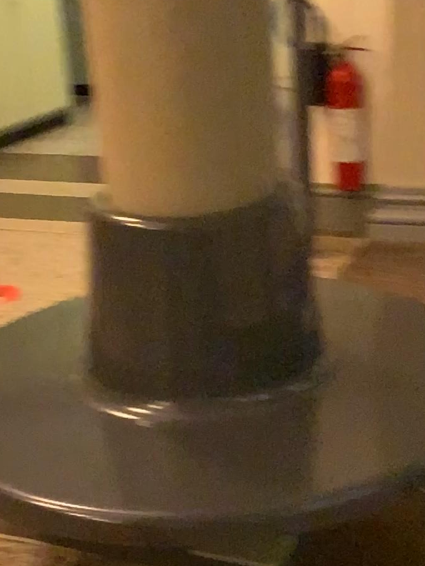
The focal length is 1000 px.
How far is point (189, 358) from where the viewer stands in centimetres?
214

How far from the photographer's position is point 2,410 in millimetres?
2273

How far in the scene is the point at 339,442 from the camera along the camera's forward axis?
6.62 ft

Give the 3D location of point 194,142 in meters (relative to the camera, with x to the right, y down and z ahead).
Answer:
(-0.04, -0.28, 2.06)

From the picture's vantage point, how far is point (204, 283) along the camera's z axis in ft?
6.87

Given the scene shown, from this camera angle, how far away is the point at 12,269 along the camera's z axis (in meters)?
4.67

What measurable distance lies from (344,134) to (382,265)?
613 mm

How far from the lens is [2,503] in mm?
1947

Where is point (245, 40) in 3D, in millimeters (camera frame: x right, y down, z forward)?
(66, -472, 2002)

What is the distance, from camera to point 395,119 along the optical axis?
4.69 metres

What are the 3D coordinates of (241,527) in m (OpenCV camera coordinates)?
(0.05, 0.45, 1.80)

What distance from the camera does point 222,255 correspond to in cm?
208

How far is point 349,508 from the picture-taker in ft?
6.07
